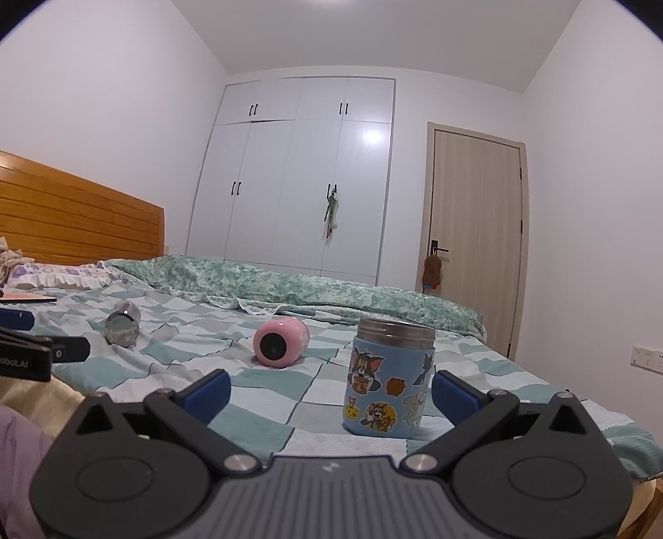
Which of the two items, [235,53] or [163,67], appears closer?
[163,67]

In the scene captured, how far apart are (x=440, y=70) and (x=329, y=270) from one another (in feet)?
7.116

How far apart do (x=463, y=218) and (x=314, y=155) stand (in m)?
1.302

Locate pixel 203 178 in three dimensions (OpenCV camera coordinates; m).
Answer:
(-1.168, -1.116, 2.525)

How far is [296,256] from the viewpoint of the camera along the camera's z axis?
2391 millimetres

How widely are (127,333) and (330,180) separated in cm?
219.2

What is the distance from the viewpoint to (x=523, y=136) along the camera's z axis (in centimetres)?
207.8

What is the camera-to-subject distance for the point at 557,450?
4.9 centimetres

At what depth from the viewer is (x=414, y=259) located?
7.411 ft

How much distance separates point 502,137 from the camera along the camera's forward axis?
2115 millimetres

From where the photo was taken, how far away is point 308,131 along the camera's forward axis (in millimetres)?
2368

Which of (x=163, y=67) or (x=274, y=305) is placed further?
(x=163, y=67)

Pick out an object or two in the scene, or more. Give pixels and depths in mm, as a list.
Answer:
- upright cartoon cup (389,379): 258 mm
- pink cup (281,341): 486 mm

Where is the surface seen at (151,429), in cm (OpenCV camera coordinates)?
(-5.5, 4.0, 7.8)

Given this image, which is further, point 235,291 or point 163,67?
point 163,67

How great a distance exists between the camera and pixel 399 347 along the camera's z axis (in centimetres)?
26.2

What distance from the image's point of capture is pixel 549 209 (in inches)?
70.68

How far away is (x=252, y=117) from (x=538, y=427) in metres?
3.039
